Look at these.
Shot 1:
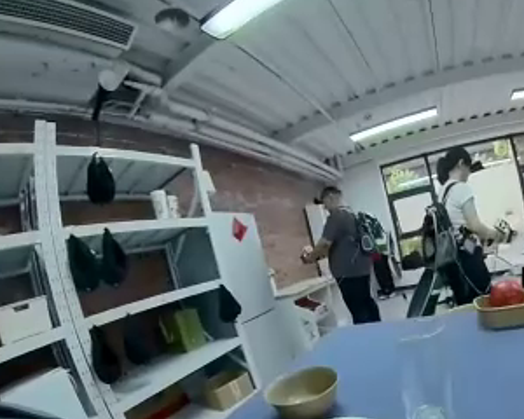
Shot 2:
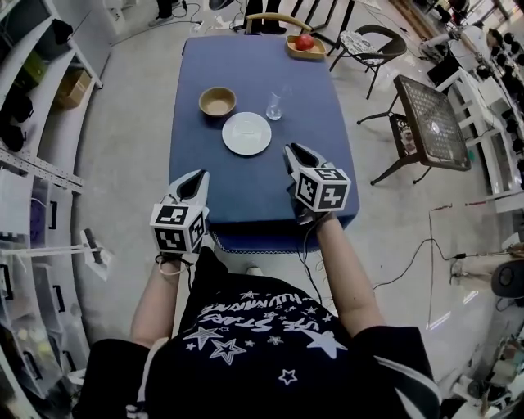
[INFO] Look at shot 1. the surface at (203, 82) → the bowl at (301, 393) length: 9.5 ft.
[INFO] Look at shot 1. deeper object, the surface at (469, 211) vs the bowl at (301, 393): The surface at (469, 211).
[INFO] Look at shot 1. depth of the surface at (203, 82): 9.0 ft.
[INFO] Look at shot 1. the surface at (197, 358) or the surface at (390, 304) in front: The surface at (197, 358).
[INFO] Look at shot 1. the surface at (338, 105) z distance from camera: 11.5 ft.
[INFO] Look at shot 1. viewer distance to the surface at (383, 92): 10.3 ft.
